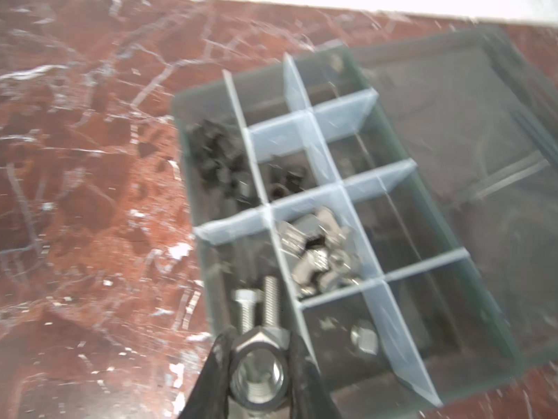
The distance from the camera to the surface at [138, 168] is 10.5 inches.
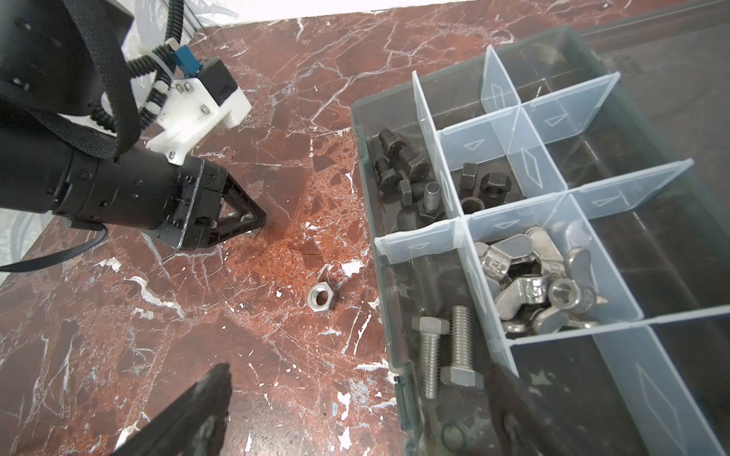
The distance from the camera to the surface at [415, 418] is 6.3 inches.
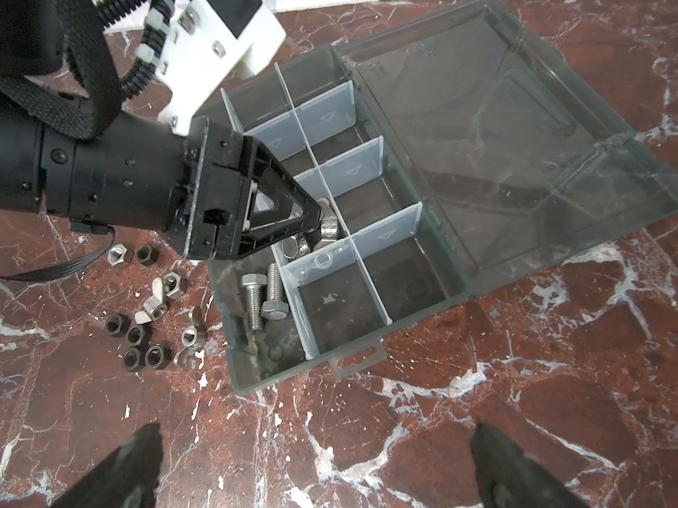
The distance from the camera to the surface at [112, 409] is 11.5 inches.
